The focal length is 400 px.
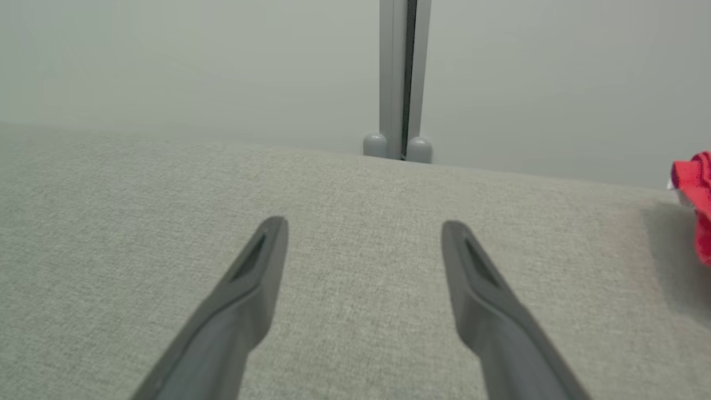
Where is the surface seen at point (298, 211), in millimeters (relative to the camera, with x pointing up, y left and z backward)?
(-7, 37, -254)

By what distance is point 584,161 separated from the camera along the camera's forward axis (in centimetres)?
53.6

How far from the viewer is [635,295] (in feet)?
0.63

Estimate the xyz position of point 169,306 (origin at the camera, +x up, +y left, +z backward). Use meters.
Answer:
(-0.052, 0.091, -0.190)

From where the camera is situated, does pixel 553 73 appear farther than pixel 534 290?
Yes

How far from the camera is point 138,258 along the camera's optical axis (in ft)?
0.72

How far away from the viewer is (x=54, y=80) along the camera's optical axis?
728 millimetres

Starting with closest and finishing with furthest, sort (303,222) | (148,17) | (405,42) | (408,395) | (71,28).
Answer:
1. (408,395)
2. (303,222)
3. (405,42)
4. (148,17)
5. (71,28)

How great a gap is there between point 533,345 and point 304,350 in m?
0.12

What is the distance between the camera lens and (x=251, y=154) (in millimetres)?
340

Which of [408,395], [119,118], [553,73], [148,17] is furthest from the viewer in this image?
[119,118]

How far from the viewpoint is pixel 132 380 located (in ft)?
0.52

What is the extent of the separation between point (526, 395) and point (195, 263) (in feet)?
0.63

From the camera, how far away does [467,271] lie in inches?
3.40

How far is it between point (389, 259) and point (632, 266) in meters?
0.14

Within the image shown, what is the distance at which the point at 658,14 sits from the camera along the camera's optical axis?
16.45 inches

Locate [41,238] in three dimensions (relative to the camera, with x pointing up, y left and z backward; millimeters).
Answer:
(-23, 190, -235)

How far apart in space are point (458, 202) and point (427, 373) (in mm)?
134

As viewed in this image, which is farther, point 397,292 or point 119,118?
point 119,118

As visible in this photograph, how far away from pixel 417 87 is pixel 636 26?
0.26m

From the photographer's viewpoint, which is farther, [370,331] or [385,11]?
[385,11]

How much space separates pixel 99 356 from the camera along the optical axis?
0.17m

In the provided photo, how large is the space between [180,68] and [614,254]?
64.6 centimetres
